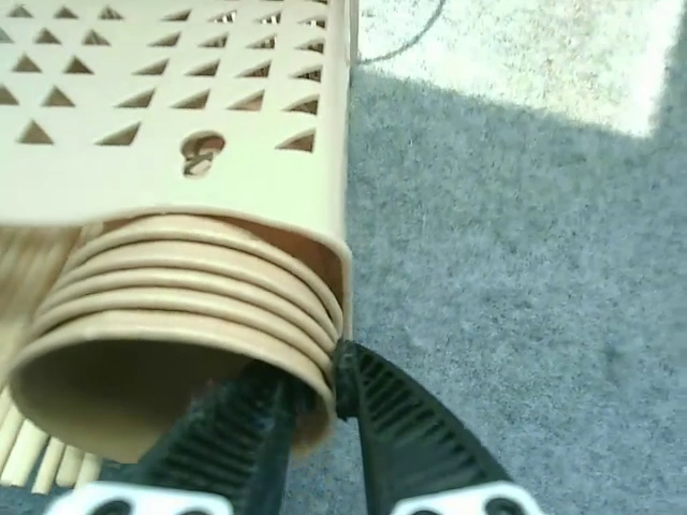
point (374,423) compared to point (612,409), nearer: point (374,423)
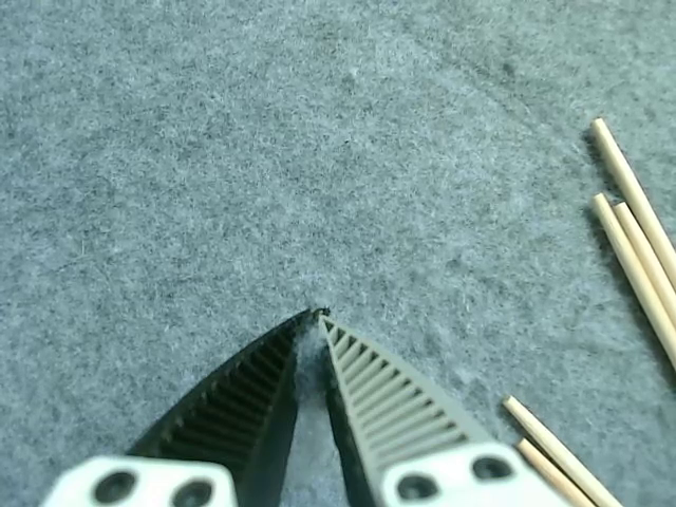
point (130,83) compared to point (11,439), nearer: point (11,439)
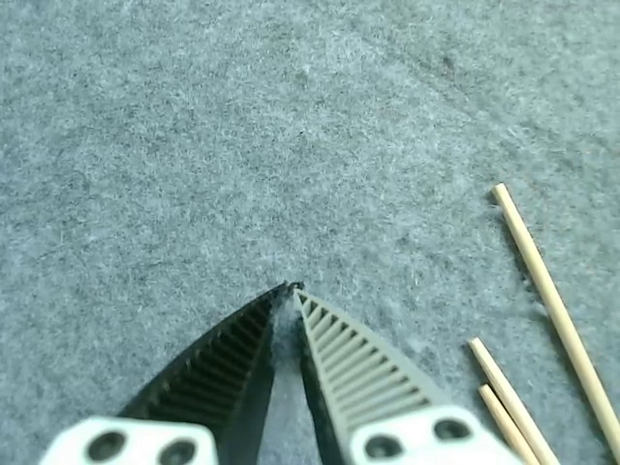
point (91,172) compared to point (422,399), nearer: point (422,399)
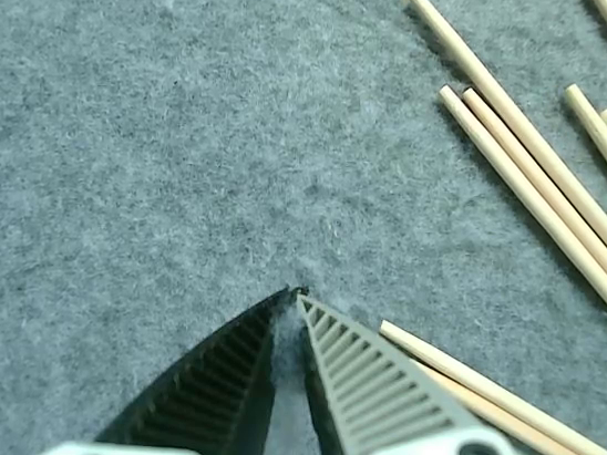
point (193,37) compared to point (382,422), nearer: point (382,422)
